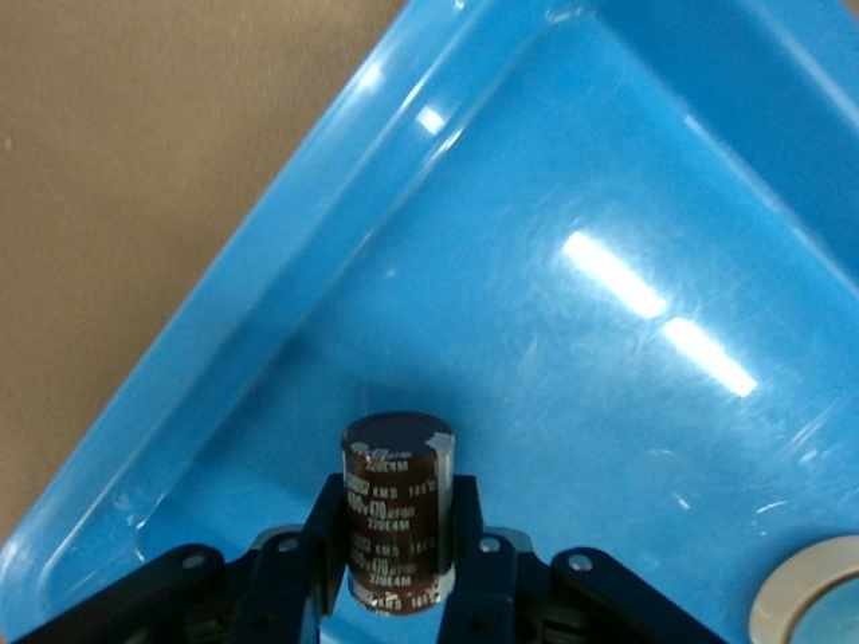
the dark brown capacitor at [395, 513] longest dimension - 5.2 centimetres.
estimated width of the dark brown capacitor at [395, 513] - 2.6 centimetres.
